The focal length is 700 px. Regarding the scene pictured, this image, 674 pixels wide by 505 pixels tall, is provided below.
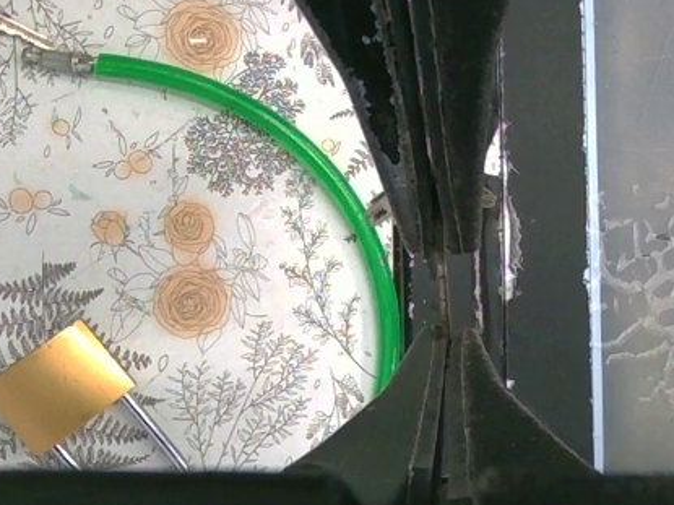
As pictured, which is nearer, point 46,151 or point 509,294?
point 46,151

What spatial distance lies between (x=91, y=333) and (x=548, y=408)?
0.266 m

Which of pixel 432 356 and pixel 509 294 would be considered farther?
pixel 509 294

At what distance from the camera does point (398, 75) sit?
0.087 meters

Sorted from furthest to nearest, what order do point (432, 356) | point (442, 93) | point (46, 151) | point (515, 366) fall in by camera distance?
1. point (515, 366)
2. point (46, 151)
3. point (432, 356)
4. point (442, 93)

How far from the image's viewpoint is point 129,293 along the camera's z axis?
397mm

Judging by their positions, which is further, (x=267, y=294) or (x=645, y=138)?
(x=645, y=138)

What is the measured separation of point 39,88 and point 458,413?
0.359m

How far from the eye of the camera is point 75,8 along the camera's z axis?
0.396 m

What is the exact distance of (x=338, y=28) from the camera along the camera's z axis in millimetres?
82

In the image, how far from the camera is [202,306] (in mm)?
402

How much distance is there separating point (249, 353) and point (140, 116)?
5.59 inches

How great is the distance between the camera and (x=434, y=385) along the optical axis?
0.107m

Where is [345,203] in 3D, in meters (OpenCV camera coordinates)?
(0.006, -0.028, 0.406)

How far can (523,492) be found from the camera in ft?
0.109

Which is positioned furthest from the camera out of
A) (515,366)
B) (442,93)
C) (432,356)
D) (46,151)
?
(515,366)

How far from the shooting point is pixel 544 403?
0.427 meters

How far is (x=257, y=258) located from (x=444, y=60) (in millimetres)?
329

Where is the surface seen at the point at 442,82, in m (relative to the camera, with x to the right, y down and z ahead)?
(0.013, -0.021, 0.086)

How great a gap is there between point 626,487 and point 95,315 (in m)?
0.389

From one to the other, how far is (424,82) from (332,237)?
1.070ft

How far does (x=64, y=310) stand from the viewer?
0.392 meters

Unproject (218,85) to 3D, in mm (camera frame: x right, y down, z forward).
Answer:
(-62, -91, 396)
